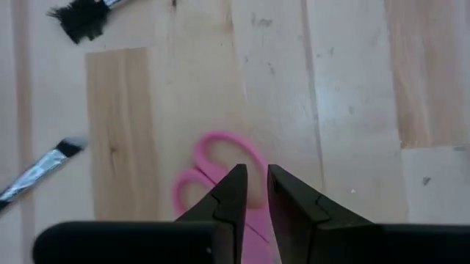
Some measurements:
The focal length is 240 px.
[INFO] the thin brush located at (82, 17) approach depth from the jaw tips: 5.6 centimetres
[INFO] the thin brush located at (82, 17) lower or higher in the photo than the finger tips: higher
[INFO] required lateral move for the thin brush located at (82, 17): left
